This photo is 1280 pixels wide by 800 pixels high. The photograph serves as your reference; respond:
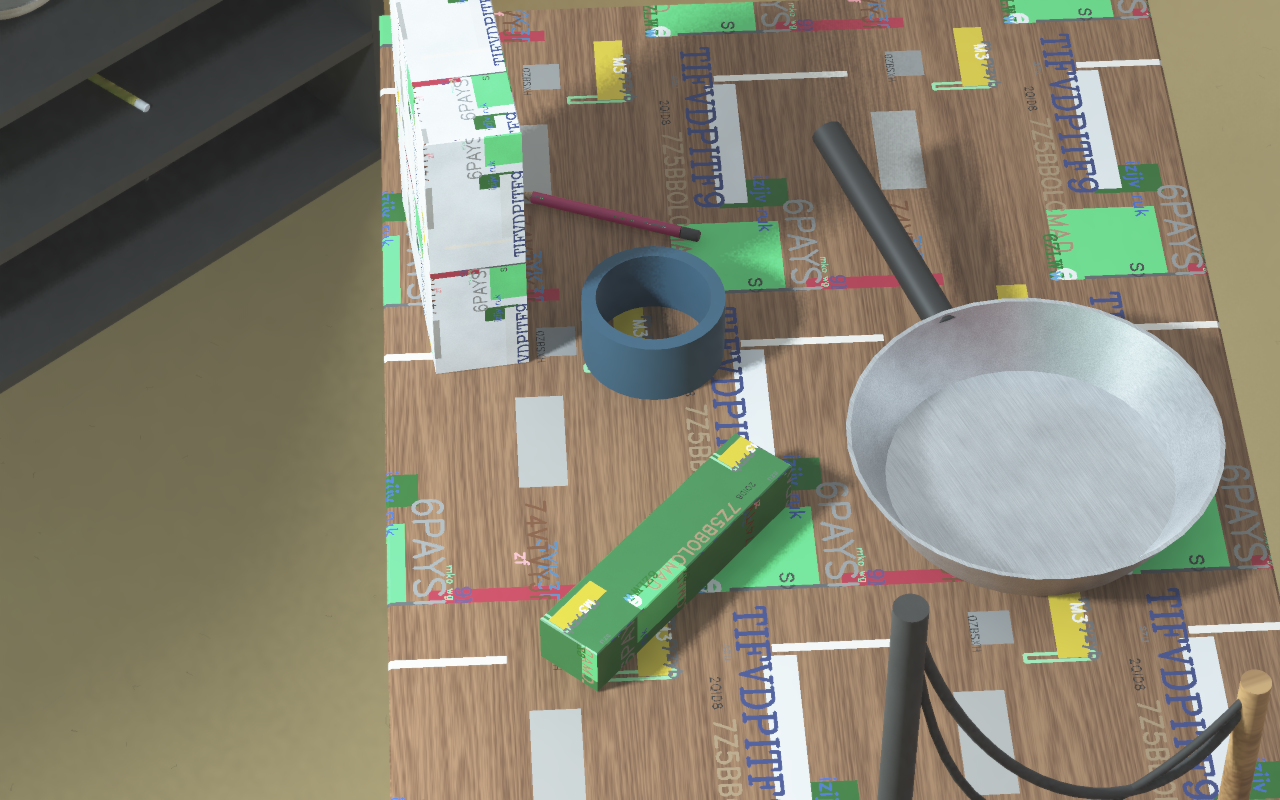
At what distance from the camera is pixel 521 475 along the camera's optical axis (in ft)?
7.92

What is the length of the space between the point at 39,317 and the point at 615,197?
130.9 cm

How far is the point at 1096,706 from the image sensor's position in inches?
90.04

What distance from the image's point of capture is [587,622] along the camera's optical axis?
2284mm

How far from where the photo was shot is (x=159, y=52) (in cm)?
377.9

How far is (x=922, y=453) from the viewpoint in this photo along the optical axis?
95.31 inches

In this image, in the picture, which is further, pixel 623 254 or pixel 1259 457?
pixel 1259 457

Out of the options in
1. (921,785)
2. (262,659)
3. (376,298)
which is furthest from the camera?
(376,298)

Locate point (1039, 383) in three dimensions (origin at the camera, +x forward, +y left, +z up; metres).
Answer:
(2.462, -0.262, 0.011)

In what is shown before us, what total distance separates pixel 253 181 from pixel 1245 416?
3.425 feet

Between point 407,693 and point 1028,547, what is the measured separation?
40.4cm

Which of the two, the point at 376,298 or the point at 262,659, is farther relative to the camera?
the point at 376,298

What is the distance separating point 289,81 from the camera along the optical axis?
12.316 ft

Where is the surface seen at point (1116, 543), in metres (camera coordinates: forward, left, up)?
(2.370, -0.301, -0.091)

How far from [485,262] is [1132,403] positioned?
43.2 cm

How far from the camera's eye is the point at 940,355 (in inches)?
96.59

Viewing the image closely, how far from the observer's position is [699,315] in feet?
8.20

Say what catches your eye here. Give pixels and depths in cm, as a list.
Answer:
- pan (1023, 426): 243.7 cm
